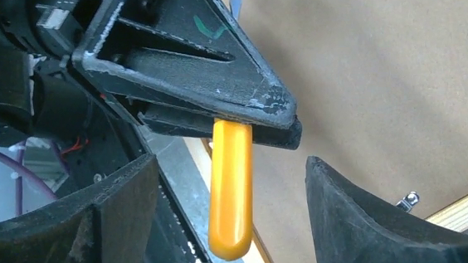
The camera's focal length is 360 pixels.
- est. length of the orange handle (inches): 2.0
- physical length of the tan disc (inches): Not found
